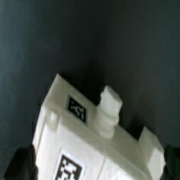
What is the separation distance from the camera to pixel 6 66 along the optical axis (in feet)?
0.502

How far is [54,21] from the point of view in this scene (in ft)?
0.479

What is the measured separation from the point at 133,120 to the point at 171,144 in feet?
0.202

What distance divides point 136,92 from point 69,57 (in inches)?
3.51

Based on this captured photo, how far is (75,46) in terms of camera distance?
0.498 feet

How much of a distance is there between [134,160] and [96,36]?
0.089 meters

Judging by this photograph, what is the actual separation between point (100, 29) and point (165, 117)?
0.111m

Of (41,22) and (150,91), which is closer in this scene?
(41,22)

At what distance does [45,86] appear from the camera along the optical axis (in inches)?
6.27

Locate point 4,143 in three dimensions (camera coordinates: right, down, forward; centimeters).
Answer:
(-11.7, 4.2, 17.1)

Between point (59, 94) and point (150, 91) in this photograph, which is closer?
point (59, 94)

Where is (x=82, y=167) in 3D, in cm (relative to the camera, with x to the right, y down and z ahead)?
(-0.8, 4.0, 11.4)

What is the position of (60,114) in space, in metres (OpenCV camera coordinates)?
(-0.027, 0.013, 0.111)

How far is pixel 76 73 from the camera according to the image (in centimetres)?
15.8

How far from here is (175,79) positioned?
0.540ft

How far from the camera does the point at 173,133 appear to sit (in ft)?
0.588

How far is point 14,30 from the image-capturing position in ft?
0.480

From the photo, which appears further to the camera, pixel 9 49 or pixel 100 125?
pixel 9 49

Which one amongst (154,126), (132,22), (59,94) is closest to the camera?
(59,94)

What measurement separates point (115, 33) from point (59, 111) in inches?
3.32

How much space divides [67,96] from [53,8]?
0.059 metres

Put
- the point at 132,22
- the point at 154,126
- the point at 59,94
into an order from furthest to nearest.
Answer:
the point at 154,126 > the point at 132,22 > the point at 59,94

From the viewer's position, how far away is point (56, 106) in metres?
0.113
